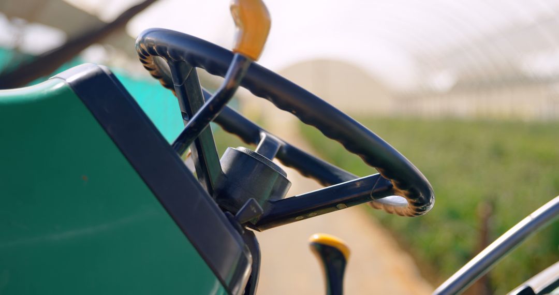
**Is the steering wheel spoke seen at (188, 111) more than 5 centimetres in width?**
Nope

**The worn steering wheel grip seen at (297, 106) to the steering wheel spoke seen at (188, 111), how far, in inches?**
6.8 inches

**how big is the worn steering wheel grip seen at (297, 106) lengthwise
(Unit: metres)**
0.365 metres

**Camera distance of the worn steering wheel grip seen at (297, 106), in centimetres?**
86.5 centimetres

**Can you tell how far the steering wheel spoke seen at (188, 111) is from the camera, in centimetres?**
97.9 centimetres

